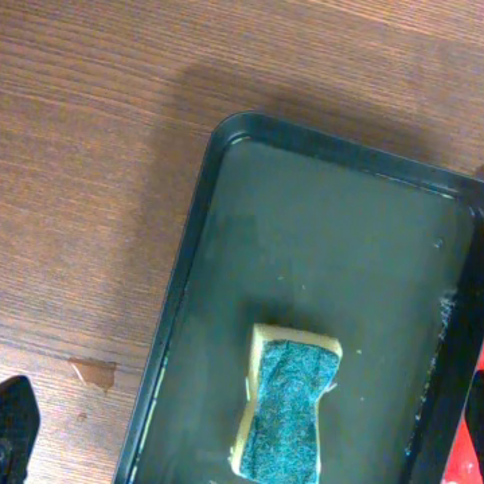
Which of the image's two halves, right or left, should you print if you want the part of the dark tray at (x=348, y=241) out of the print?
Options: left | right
left

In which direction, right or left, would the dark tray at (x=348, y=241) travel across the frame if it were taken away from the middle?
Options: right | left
right

